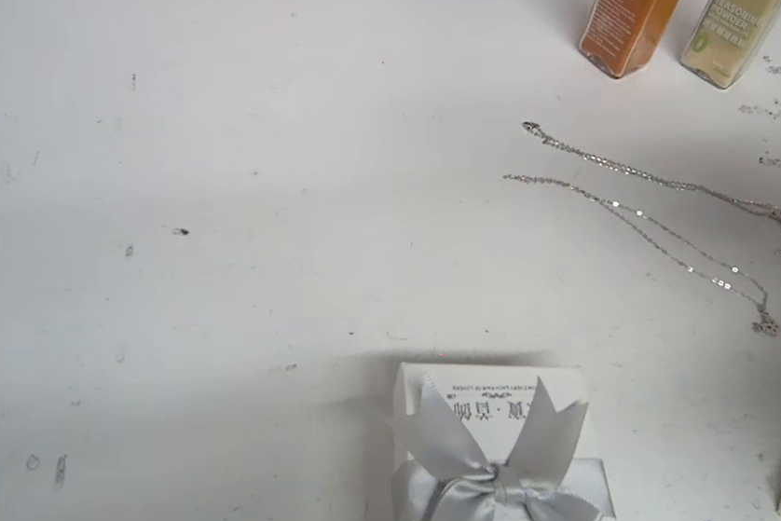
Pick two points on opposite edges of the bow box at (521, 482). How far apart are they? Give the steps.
True span ≈ 7.7 cm
Edge pixels: (391, 487), (606, 480)
Span in the image = √((606 − 391)² + (487 − 480)²) = 215 px
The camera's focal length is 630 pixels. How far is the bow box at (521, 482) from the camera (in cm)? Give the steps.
Distance = focal length × true span ÷ span in the image = 630 × 7.7 ÷ 215 = 22.6 cm
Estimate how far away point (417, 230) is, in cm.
33.2
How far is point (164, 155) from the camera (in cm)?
33.4
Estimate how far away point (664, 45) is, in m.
0.495
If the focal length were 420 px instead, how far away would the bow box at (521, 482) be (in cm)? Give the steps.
Distance = focal length × true span ÷ span in the image = 420 × 7.7 ÷ 215 = 15.0 cm
